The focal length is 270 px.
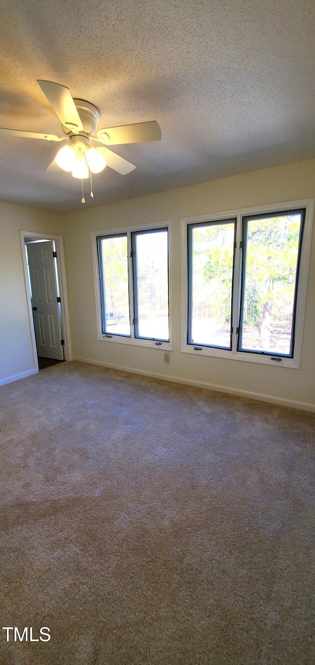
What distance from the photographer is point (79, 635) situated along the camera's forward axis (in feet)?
3.57

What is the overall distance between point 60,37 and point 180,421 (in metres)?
2.76

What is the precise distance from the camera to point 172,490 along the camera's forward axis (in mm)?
1812

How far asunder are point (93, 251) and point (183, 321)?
1.82 metres

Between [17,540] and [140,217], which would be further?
[140,217]

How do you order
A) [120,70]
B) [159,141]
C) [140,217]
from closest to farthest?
[120,70]
[159,141]
[140,217]

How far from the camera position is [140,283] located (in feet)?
12.3

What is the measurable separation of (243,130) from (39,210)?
3224 millimetres

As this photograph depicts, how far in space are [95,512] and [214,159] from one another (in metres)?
2.93

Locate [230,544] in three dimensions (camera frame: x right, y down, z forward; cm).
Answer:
(39, 115, 144)

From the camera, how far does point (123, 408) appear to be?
2.98m

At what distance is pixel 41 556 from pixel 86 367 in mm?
3117

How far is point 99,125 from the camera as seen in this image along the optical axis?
189cm

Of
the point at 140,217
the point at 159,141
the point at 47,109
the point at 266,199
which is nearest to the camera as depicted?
the point at 47,109

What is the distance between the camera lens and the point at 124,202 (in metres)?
3.65

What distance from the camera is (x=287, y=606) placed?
1.18 m

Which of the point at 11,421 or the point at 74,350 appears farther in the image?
the point at 74,350

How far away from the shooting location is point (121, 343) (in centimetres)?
411

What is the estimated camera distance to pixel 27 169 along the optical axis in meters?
2.54

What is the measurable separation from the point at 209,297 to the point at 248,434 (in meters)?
1.60

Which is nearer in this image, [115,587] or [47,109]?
[115,587]

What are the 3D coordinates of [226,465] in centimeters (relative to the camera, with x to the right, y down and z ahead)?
(53, 102, 206)

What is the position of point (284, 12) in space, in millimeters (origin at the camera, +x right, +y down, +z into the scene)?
(525, -1327, 1108)
